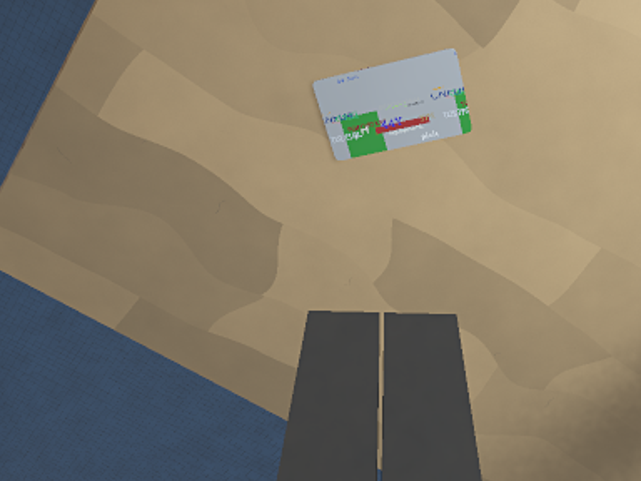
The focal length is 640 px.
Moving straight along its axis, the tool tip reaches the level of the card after 27 centimetres.
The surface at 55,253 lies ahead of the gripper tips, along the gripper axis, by 28 centimetres.
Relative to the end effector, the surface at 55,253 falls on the left.
